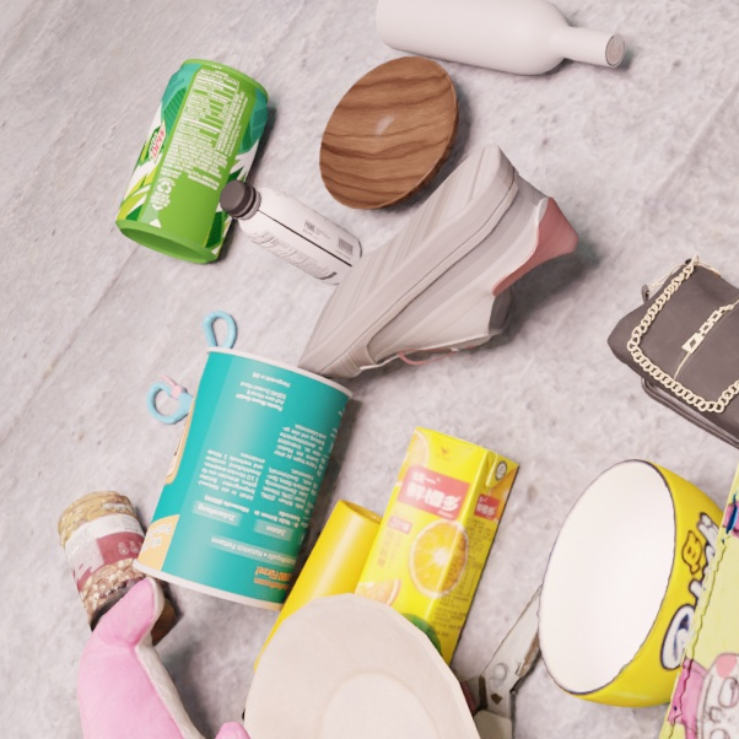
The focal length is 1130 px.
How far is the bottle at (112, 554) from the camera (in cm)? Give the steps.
Edge pixels: (89, 493), (154, 643)
Real size ≈ 11.7 cm
Size in pixels = √((154 - 89)² + (643 - 493)²) = 163 px
Distance = focal length · real size / size in pixels = 1130 · 11.7 / 163 = 81.1 cm
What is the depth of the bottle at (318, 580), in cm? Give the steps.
Edge pixels: (341, 500), (258, 663)
Real size ≈ 11.2 cm
Size in pixels = √((341 - 258)² + (663 - 500)²) = 183 px
Distance = focal length · real size / size in pixels = 1130 · 11.2 / 183 = 69.2 cm
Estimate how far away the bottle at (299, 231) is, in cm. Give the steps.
Edge pixels: (222, 188), (352, 266)
Real size ≈ 10.4 cm
Size in pixels = √((352 - 222)² + (266 - 188)²) = 152 px
Distance = focal length · real size / size in pixels = 1130 · 10.4 / 152 = 77.3 cm
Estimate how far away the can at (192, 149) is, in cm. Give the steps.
Edge pixels: (231, 67), (161, 253)
Real size ≈ 15.6 cm
Size in pixels = √((231 - 161)² + (253 - 67)²) = 199 px
Distance = focal length · real size / size in pixels = 1130 · 15.6 / 199 = 88.6 cm
